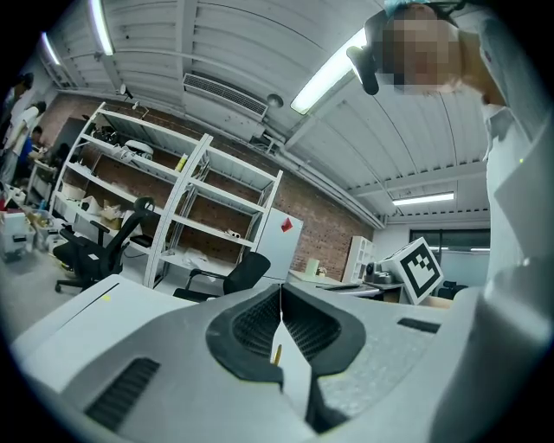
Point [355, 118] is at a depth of 1.3 meters.
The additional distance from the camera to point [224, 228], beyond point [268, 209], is 0.4 meters.
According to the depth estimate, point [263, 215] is 1.5 meters from the camera.
